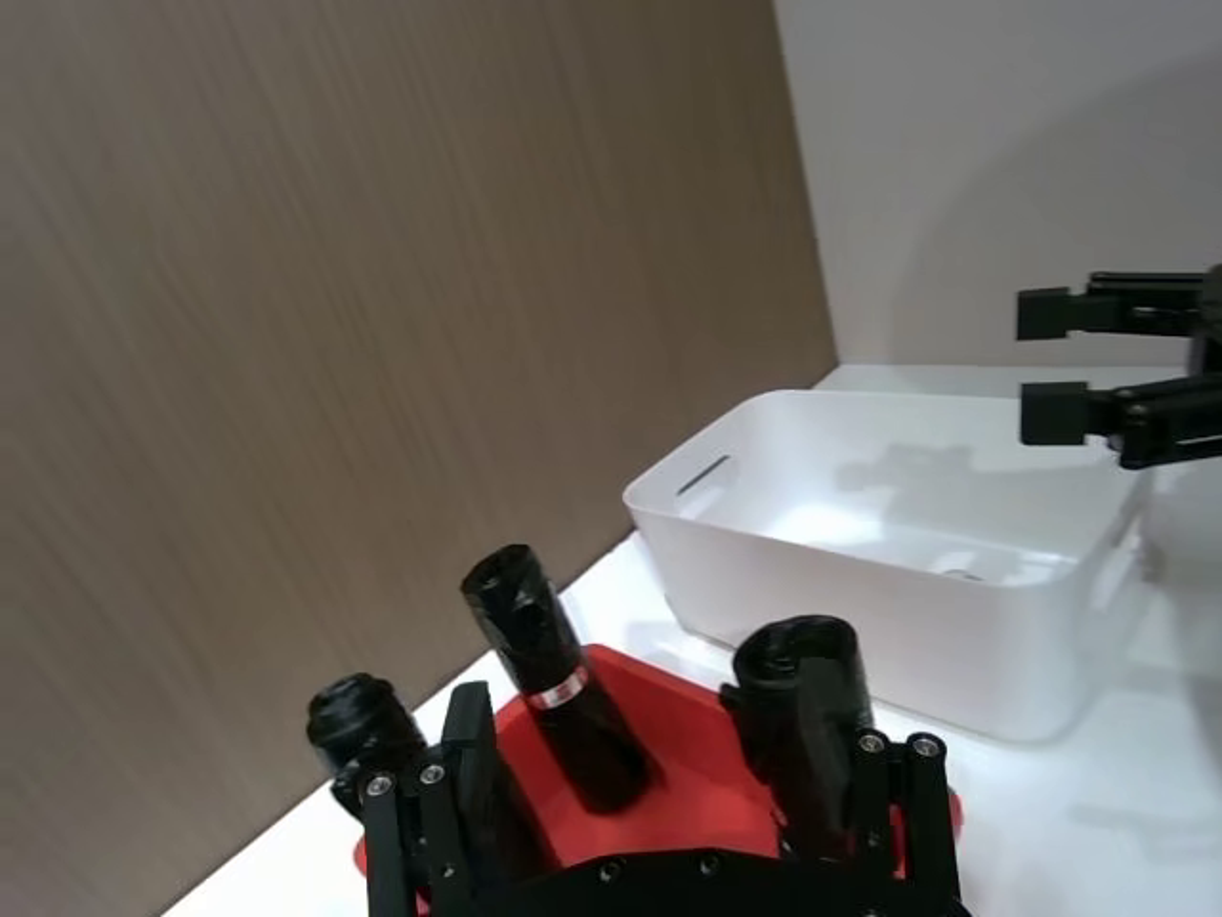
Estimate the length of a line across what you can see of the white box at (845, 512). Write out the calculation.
Real size ≈ 31.4 cm
Opposite edges: (672, 450), (1134, 616)
Size in the image = √((1134 − 672)² + (616 − 450)²) = 491 px
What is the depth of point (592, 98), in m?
0.640
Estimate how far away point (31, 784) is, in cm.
40.8
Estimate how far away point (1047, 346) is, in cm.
76.7
